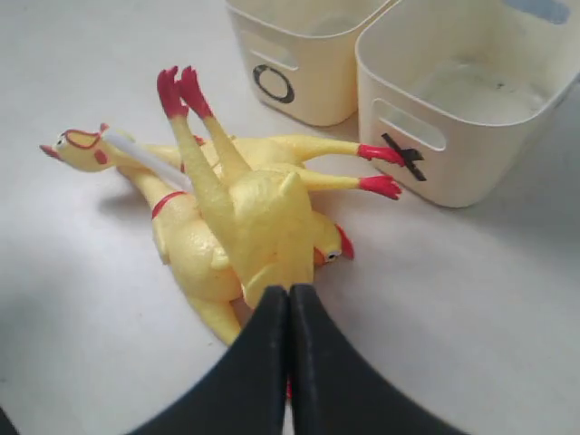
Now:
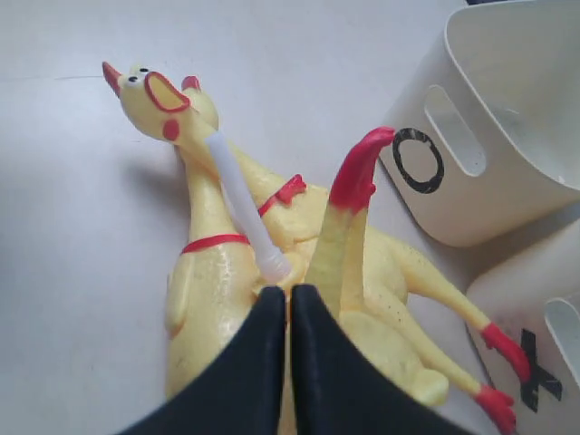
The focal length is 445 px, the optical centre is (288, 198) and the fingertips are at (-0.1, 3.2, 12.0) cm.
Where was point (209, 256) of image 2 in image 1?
[165, 210]
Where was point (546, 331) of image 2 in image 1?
[387, 126]
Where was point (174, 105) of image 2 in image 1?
[91, 141]
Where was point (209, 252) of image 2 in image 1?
[164, 208]
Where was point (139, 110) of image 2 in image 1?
[76, 159]
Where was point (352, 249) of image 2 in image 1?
[222, 145]
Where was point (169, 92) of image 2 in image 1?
[84, 136]
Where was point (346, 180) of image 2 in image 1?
[164, 102]
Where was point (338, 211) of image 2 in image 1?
[172, 119]
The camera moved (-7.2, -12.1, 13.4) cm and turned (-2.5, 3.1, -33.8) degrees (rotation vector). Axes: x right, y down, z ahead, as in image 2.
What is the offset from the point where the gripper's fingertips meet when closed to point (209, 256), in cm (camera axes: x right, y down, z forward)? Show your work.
In image 1: (165, 210)
Lens distortion: small
With the camera's turn undone = (165, 210) rotated by (2.5, -3.1, 33.8) degrees = (160, 113)
Parallax in y = 113 - 256 = -143 px
Pixels from centre = 113 - 198 = -85 px
Depth = (focal length * move down - pixels from centre * move ahead) / parallax = (445 * (-12.1) - (-85) * 13.4) / (-143) = (-5384.5 - (-1139)) / (-143) = -4245.5 / (-143) = 29.7 cm
Right of the camera = (x - centre x) * depth / focal length = (209 - 288) * 29.7 / 445 = -5.3 cm
Down from the camera = (y - centre y) * depth / focal length = (256 - 198) * 29.7 / 445 = 3.9 cm
Offset = (right, down, depth) - fingertips = (-5.3, 3.9, 29.7) - (-0.1, 3.2, 12.0) = (-5.2, 0.7, 17.7) cm
Would the fingertips close on that exact spot? no
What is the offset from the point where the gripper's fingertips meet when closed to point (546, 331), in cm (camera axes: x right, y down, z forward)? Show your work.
In image 1: (387, 126)
Lens distortion: small
With the camera's turn undone = (387, 126) rotated by (2.5, -3.1, 33.8) degrees = (392, 168)
Parallax in y = 168 - 331 = -163 px
Pixels from centre = 168 - 198 = -30 px
Depth = (focal length * move down - pixels from centre * move ahead) / parallax = (445 * (-12.1) - (-30) * 13.4) / (-163) = (-5384.5 - (-402)) / (-163) = -4982.5 / (-163) = 30.6 cm
Right of the camera: about 17.5 cm
Down from the camera: about 9.0 cm
Offset = (right, down, depth) - fingertips = (17.5, 9.0, 30.6) - (-0.1, 3.2, 12.0) = (17.6, 5.8, 18.6) cm
Would the fingertips close on that exact spot? no
